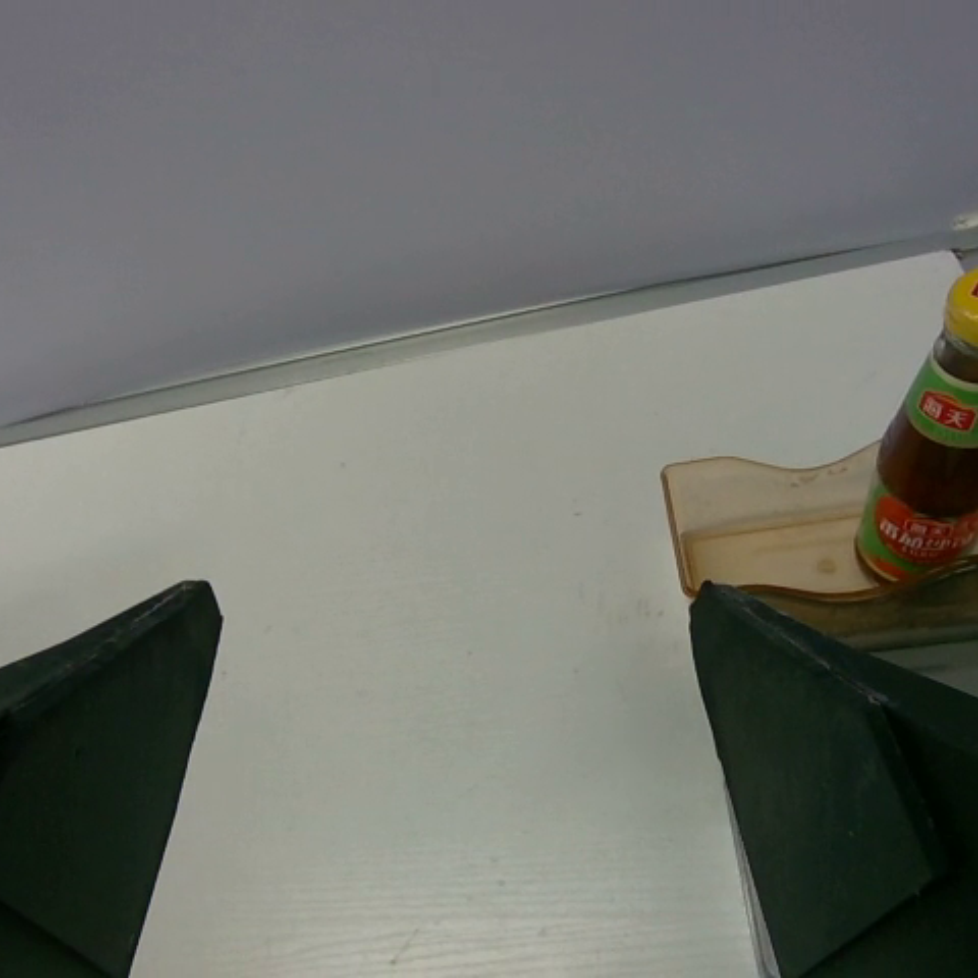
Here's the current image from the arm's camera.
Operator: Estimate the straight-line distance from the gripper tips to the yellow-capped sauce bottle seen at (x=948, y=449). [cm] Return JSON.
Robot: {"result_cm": 27}
